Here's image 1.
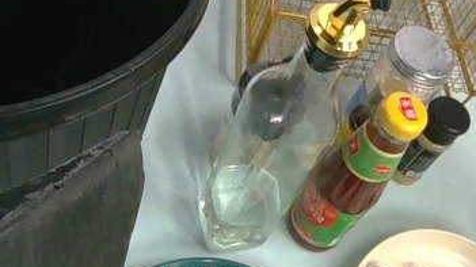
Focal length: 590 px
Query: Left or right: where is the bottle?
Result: right
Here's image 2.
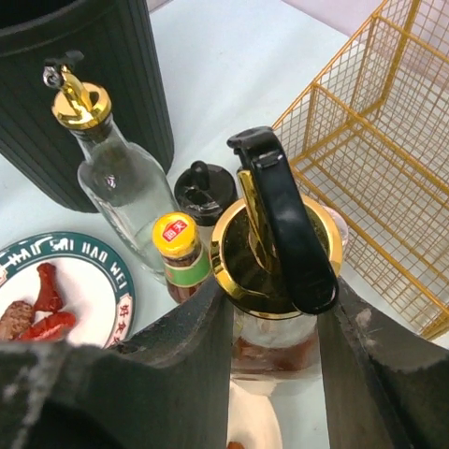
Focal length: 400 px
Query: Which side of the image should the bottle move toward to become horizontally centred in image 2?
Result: right
